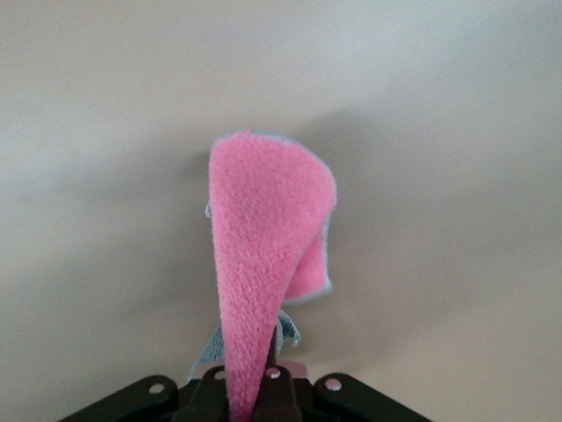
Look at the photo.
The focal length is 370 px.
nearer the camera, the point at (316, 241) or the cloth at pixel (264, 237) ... cloth at pixel (264, 237)
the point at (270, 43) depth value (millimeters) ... 203
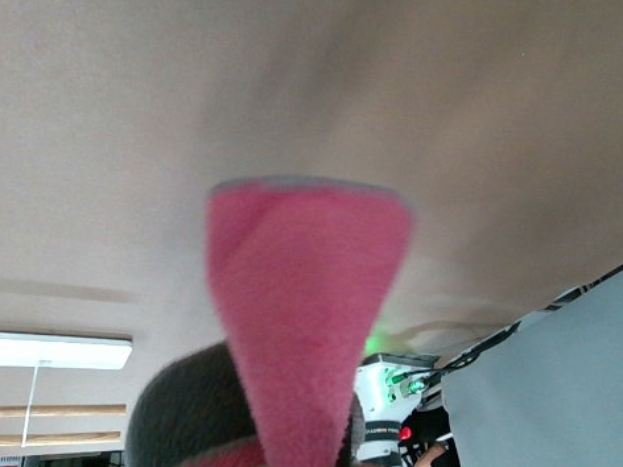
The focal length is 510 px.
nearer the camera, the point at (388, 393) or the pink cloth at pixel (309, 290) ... pink cloth at pixel (309, 290)
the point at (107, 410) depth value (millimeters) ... 1017
